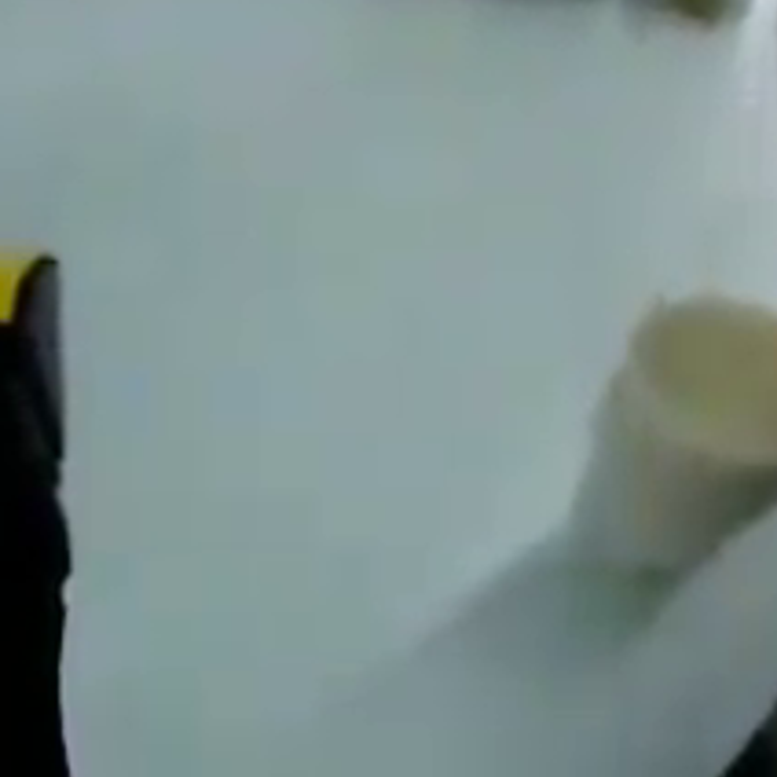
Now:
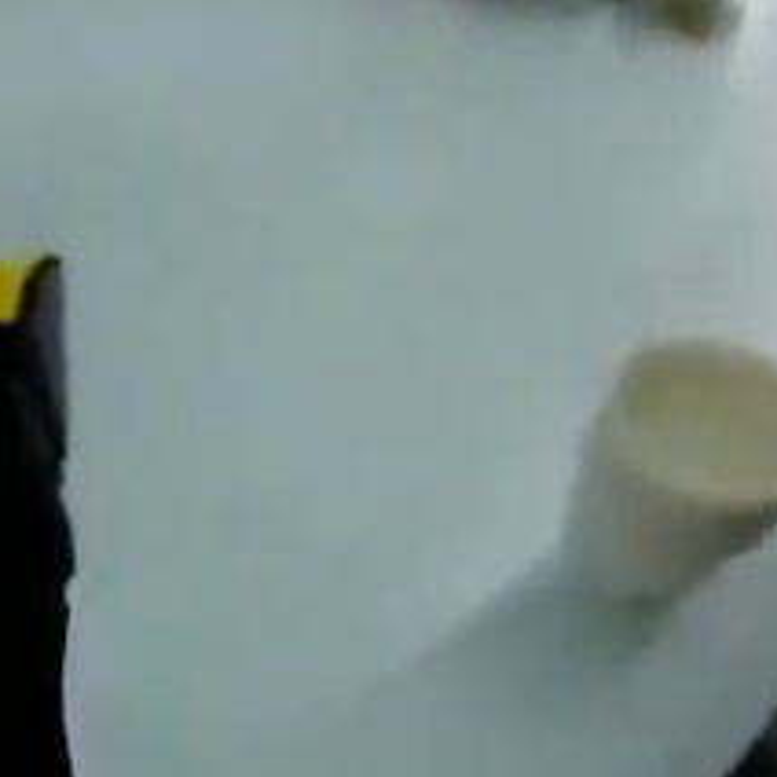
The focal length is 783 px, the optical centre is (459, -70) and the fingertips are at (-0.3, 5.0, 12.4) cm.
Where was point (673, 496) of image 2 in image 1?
[686, 453]
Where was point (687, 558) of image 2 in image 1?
[700, 527]
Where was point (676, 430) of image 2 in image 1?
[692, 383]
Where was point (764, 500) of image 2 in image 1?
out of view
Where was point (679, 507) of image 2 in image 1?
[693, 468]
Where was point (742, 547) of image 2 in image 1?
[759, 512]
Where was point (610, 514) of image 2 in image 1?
[624, 478]
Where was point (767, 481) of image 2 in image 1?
out of view
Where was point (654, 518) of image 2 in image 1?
[666, 486]
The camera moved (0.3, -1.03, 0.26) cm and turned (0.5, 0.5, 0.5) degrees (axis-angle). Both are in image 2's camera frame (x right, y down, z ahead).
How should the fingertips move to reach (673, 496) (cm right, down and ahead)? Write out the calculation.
Match in image 1: (686, 453)
Lens distortion: too large to triangulate
Depth ≈ 16.7 cm
Right of the camera ≈ 5.9 cm
Down from the camera ≈ 15.5 cm
Offset = (right, down, depth) − fingertips = (5.9, 15.5, 16.7) − (-0.3, 5.0, 12.4) = (6.2, 10.5, 4.3) cm
Between the fingers? no
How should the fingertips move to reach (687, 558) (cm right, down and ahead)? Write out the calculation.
Match in image 1: (700, 527)
Lens distortion: too large to triangulate
Depth ≈ 17.3 cm
Right of the camera ≈ 6.9 cm
Down from the camera ≈ 19.1 cm
Offset = (right, down, depth) − fingertips = (6.9, 19.1, 17.3) − (-0.3, 5.0, 12.4) = (7.2, 14.1, 4.9) cm
Between the fingers? no
